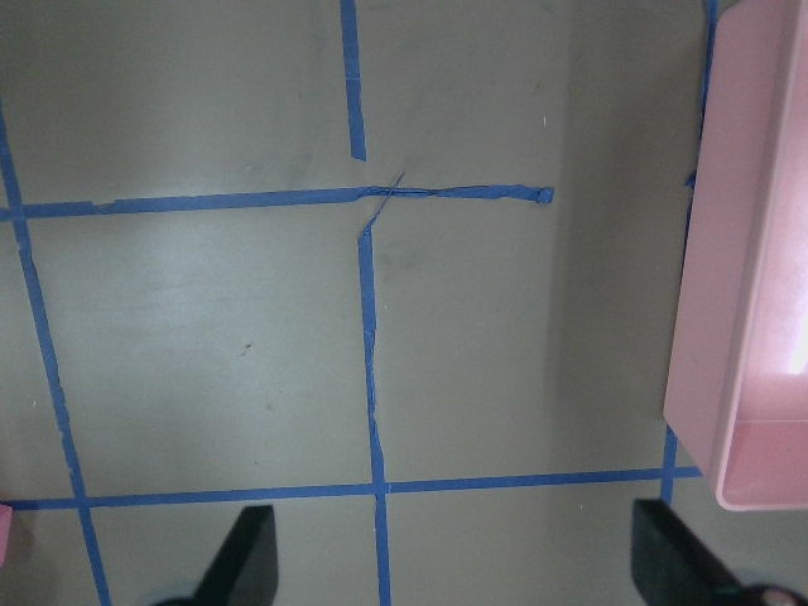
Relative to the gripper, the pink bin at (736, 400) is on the right.
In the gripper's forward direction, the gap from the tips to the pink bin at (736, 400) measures 19.2 cm.
